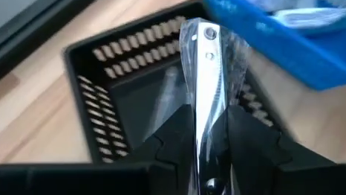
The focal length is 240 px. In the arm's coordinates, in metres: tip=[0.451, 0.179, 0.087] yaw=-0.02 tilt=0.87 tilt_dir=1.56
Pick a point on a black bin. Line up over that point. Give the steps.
Black bin: at (108, 70)
Spot straight below the gripper: (210, 118)
Gap right in the picture ≈ -0.076 m
Gap up in the picture ≈ 0.064 m
Picture right, in the arm's axes = (cos(yaw), sin(yaw)) = (cos(-0.02), sin(-0.02)) = (1.000, -0.020)
Picture up, in the arm's axes = (-sin(yaw), cos(yaw)) = (0.020, 1.000)
Move = gap right · picture right + gap up · picture up = -0.076 · (1.000, -0.020) + 0.064 · (0.020, 1.000) = (-0.075, 0.066) m
Goal = tip + move = (0.451, 0.179) + (-0.075, 0.066) = (0.376, 0.245) m
Distance to move = √((-0.075)² + 0.066²) = 0.100 m
Lined up before the move (within 0.02 m)? 0.100 ≥ 0.02, so no
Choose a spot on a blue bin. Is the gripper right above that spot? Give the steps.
Blue bin: at (305, 29)
Spot straight below the gripper: (210, 118)
Gap right in the picture ≈ 0.091 m
Gap up in the picture ≈ 0.101 m
Picture right, in the arm's axes = (cos(yaw), sin(yaw)) = (cos(-0.02), sin(-0.02)) = (1.000, -0.020)
Picture up, in the arm's axes = (-sin(yaw), cos(yaw)) = (0.020, 1.000)
Move = gap right · picture right + gap up · picture up = 0.091 · (1.000, -0.020) + 0.101 · (0.020, 1.000) = (0.093, 0.099) m
Goal = tip + move = (0.451, 0.179) + (0.093, 0.099) = (0.544, 0.278) m
Distance to move = √(0.093² + 0.099²) = 0.136 m
Lined up (within 0.02 m)? 0.136 ≥ 0.02, so no
